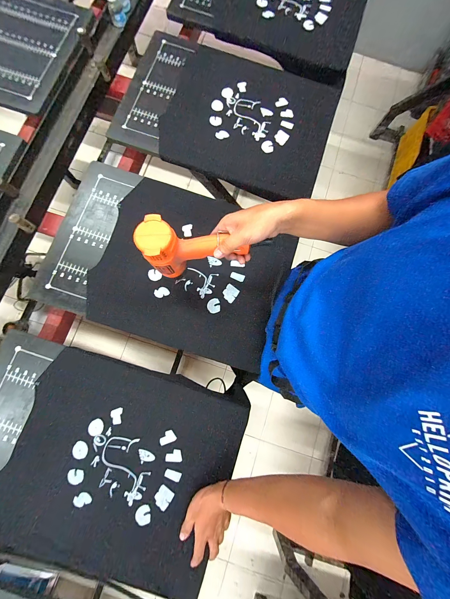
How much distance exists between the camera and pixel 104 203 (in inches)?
23.40

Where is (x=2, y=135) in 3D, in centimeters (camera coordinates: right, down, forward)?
(-62.4, -45.9, 61.1)

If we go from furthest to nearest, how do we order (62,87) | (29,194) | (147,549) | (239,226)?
1. (62,87)
2. (29,194)
3. (147,549)
4. (239,226)

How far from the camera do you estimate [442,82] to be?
1500 mm

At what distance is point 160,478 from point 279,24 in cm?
140.9

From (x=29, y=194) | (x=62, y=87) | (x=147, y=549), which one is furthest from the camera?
(x=62, y=87)

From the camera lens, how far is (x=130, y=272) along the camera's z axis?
1.882 ft

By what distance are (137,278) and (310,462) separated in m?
1.428

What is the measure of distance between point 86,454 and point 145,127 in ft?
2.793

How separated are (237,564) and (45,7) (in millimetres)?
2670

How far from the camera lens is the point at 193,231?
60.5 cm

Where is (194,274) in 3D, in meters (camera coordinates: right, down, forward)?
(-0.081, -0.065, 0.584)

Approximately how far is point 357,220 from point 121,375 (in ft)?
1.961

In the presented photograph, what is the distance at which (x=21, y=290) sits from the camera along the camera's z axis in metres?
1.328

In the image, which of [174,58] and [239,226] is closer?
[239,226]

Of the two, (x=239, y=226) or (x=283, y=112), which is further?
(x=283, y=112)

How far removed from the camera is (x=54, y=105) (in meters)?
0.650

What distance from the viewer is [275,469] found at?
1.315 metres

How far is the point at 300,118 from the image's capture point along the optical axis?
680 millimetres

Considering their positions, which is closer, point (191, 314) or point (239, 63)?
point (191, 314)

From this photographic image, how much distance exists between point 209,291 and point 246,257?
194mm

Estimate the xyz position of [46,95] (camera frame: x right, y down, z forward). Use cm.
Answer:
(-52.6, -59.9, 64.2)

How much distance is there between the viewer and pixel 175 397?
0.579m
